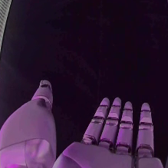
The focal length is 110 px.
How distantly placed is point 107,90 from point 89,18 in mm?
425

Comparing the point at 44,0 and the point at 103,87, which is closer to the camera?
the point at 103,87

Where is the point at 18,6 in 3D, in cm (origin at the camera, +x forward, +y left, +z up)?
(103.4, 82.5, 80.2)

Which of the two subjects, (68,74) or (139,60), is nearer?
(139,60)

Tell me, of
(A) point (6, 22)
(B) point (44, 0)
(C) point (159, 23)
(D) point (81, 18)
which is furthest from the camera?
(A) point (6, 22)

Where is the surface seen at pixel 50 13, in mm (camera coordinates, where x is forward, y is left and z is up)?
(831, 299, 513)

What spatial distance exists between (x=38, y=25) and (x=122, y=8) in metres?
0.742

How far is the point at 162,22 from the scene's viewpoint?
0.511 m

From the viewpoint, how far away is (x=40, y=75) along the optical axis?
0.846 meters

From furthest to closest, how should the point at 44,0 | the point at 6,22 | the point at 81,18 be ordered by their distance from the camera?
the point at 6,22 > the point at 44,0 > the point at 81,18

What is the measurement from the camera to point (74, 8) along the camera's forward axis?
739mm

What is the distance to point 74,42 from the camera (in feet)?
2.395

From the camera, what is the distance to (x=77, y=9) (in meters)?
0.727

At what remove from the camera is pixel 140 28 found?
1.853 ft

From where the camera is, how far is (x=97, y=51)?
2.182 ft

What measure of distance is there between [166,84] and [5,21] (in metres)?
1.787

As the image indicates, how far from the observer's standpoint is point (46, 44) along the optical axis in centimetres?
83.2

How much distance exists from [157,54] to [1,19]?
5.612 feet

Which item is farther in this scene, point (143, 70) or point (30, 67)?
point (30, 67)

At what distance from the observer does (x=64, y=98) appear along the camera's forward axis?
0.672m

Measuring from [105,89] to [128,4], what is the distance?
480mm

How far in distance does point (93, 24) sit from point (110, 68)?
0.275 meters

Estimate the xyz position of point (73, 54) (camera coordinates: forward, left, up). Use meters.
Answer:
(0.729, 0.076, 0.167)
